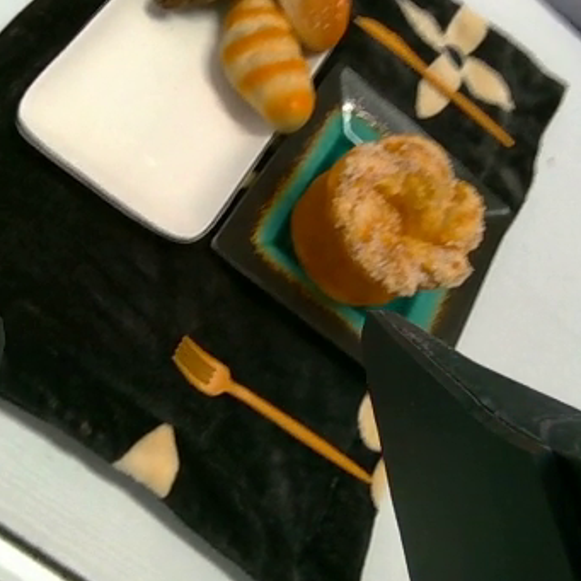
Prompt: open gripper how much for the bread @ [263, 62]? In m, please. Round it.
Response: Maybe 0.06 m.

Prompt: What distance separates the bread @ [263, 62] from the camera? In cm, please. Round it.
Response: The camera is 48 cm from the bread @ [263, 62].

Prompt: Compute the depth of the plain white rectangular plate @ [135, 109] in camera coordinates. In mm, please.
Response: Maybe 483 mm.

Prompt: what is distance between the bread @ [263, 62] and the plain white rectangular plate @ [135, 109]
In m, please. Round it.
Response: Roughly 0.10 m in a straight line.

